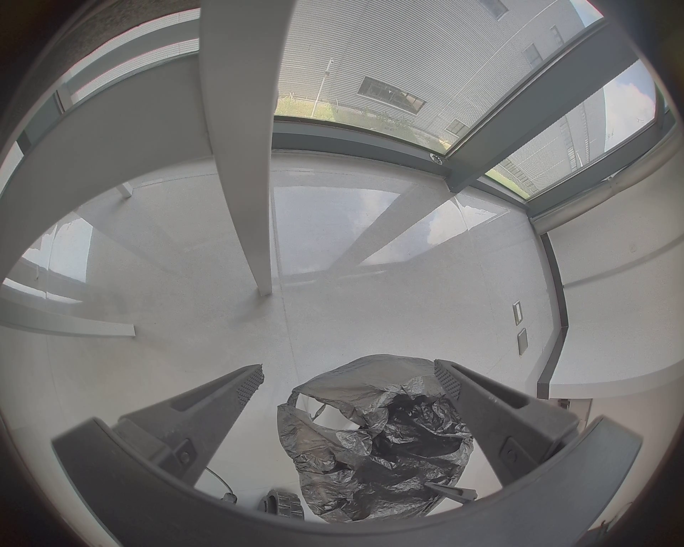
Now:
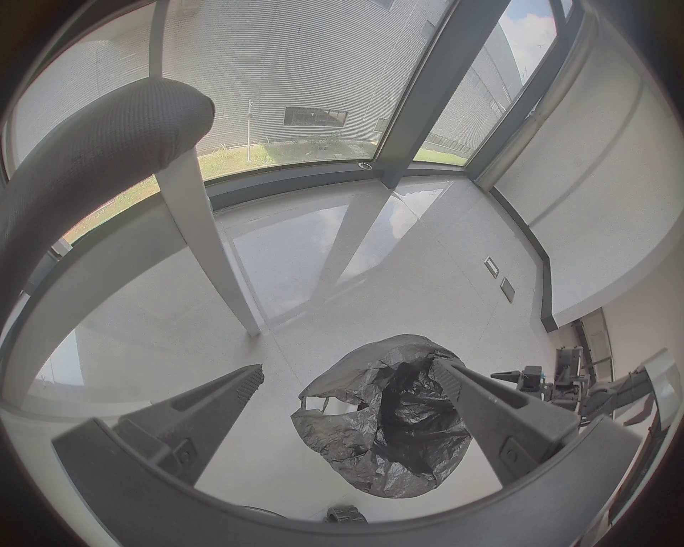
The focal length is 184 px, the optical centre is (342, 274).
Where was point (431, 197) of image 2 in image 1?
[484, 217]
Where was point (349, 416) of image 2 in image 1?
[344, 433]
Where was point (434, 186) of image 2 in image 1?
[492, 207]
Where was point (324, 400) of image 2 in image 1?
[321, 405]
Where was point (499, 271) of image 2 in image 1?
[522, 319]
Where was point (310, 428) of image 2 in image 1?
[293, 428]
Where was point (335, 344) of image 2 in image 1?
[344, 332]
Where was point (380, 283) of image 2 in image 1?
[410, 286]
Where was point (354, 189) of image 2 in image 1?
[416, 179]
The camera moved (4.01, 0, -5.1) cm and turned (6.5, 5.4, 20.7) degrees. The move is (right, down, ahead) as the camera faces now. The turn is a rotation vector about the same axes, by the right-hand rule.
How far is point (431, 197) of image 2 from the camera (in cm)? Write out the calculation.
In image 1: (484, 217)
Lens distortion: too large to triangulate
Estimated depth: about 101.6 cm
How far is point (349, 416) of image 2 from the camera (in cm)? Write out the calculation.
In image 1: (344, 433)
Lens distortion: too large to triangulate
Estimated depth: about 17.9 cm
